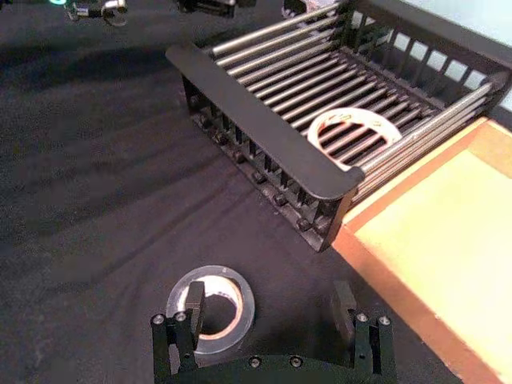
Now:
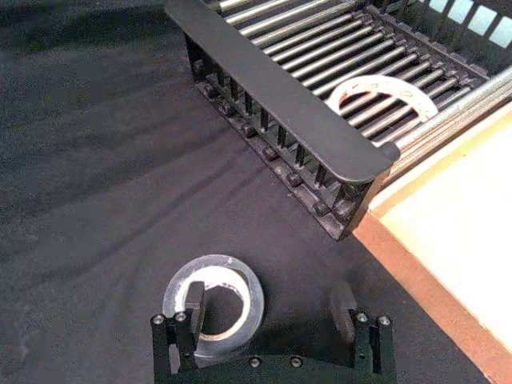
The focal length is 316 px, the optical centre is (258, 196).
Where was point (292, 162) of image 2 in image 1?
[277, 184]
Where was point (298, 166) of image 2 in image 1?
[282, 188]
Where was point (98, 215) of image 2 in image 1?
[104, 234]
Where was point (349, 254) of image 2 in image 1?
[328, 264]
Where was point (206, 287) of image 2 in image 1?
[205, 293]
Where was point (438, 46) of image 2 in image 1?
[402, 81]
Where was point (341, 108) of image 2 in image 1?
[319, 136]
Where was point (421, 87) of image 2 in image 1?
[389, 117]
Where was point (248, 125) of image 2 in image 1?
[238, 152]
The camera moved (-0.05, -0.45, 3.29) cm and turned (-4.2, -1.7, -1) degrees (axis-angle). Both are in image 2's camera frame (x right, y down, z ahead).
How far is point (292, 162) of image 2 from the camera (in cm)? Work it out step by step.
Match in image 1: (277, 184)
Lens distortion: small
With the camera's turn undone = (277, 184) rotated by (4.2, 1.7, 1) degrees = (287, 161)
Shift in x = 287 − 292 = -5 px, too small to triangulate
Depth by eye ≈ 24.1 cm
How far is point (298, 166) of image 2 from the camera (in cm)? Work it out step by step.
Match in image 1: (282, 188)
Lens distortion: small
With the camera's turn undone = (282, 188) rotated by (4.2, 1.7, 1) degrees = (292, 165)
Shift in x = 292 − 298 = -6 px, too small to triangulate
Depth by eye ≈ 23.6 cm
